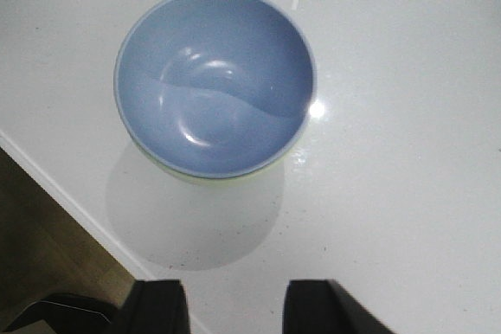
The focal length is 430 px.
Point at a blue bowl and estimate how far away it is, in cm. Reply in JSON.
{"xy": [214, 73], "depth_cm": 34.3}
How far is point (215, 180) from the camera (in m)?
0.28
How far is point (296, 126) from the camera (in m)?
0.29
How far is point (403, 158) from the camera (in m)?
0.35
